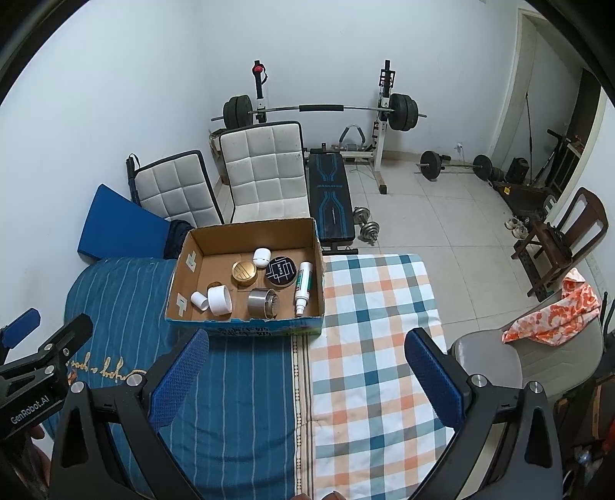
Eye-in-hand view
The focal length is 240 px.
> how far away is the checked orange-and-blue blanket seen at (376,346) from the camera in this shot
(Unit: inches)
~18.8 inches.
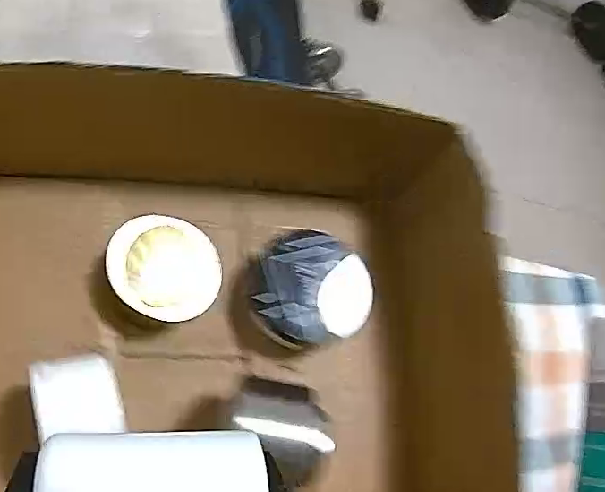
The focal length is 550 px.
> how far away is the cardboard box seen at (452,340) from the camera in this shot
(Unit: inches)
~13.3 inches.
